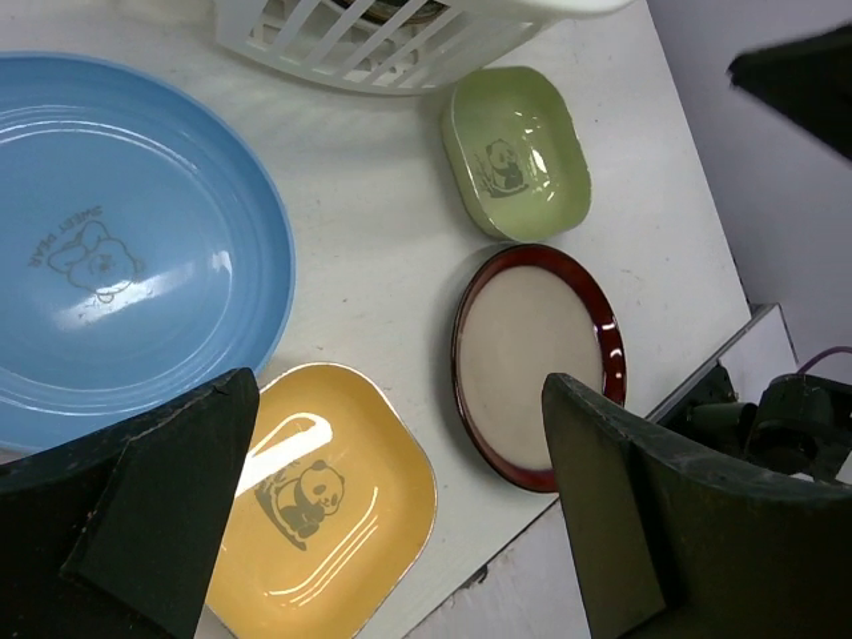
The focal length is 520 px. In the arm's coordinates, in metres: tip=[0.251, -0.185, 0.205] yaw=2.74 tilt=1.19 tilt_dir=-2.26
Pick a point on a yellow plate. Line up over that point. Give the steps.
Yellow plate: at (333, 515)
Where the gripper would land: (220, 408)
Error right in the image ≈ 0.074 m
Error up in the image ≈ -0.064 m
Image right, in the arm's axes = (cos(yaw), sin(yaw)) = (cos(2.74), sin(2.74)) = (-0.920, 0.391)
Image up, in the arm's axes = (-sin(yaw), cos(yaw)) = (-0.391, -0.920)
Move = error right × image right + error up × image up = 0.074 × (-0.920, 0.391) + (-0.064) × (-0.391, -0.920) = (-0.043, 0.088) m
Goal = tip + move = (0.251, -0.185) + (-0.043, 0.088) = (0.208, -0.097) m
Length of the move = √((-0.043)² + 0.088²) = 0.098 m
Lined up already (within 0.02 m)? 0.098 ≥ 0.02, so no
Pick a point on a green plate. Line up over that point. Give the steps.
Green plate: at (507, 127)
Where the gripper would land: (220, 408)
Error right in the image ≈ 0.221 m
Error up in the image ≈ 0.252 m
Image right, in the arm's axes = (cos(yaw), sin(yaw)) = (cos(2.74), sin(2.74)) = (-0.920, 0.391)
Image up, in the arm's axes = (-sin(yaw), cos(yaw)) = (-0.391, -0.920)
Move = error right × image right + error up × image up = 0.221 × (-0.920, 0.391) + 0.252 × (-0.391, -0.920) = (-0.302, -0.145) m
Goal = tip + move = (0.251, -0.185) + (-0.302, -0.145) = (-0.051, -0.330) m
Length of the move = √((-0.302)² + (-0.145)²) = 0.335 m
Lined up already (within 0.02 m)? 0.335 ≥ 0.02, so no
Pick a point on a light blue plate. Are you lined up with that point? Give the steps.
Light blue plate: at (149, 266)
Where the gripper would land: (220, 408)
Error right in the image ≈ -0.046 m
Error up in the image ≈ 0.076 m
Image right, in the arm's axes = (cos(yaw), sin(yaw)) = (cos(2.74), sin(2.74)) = (-0.920, 0.391)
Image up, in the arm's axes = (-sin(yaw), cos(yaw)) = (-0.391, -0.920)
Move = error right × image right + error up × image up = -0.046 × (-0.920, 0.391) + 0.076 × (-0.391, -0.920) = (0.013, -0.088) m
Goal = tip + move = (0.251, -0.185) + (0.013, -0.088) = (0.264, -0.273) m
Length of the move = √(0.013² + (-0.088)²) = 0.089 m
Lined up (within 0.02 m)? 0.089 ≥ 0.02, so no
